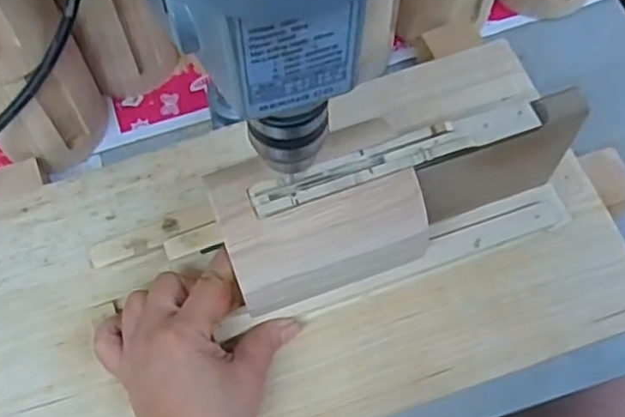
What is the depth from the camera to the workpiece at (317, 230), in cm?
33.1
